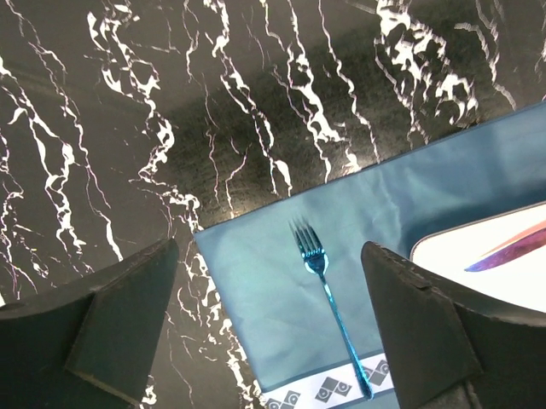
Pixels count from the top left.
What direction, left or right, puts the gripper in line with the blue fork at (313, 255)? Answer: right
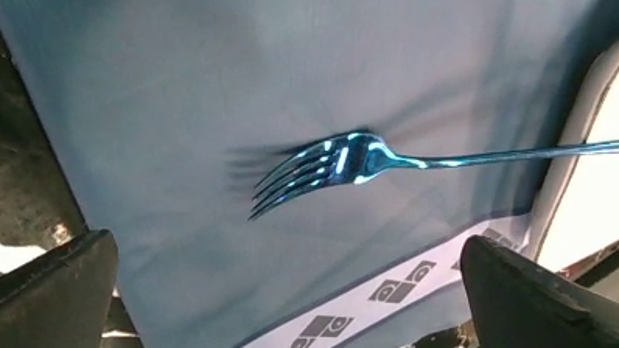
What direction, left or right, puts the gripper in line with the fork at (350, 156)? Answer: right
